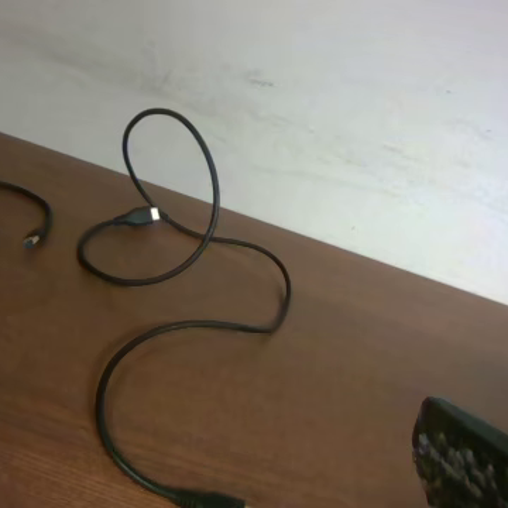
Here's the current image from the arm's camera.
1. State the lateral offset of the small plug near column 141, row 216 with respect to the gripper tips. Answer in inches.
Left: 2.8 inches
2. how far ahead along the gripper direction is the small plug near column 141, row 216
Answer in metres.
0.416 metres
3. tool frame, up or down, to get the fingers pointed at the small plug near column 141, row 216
Down
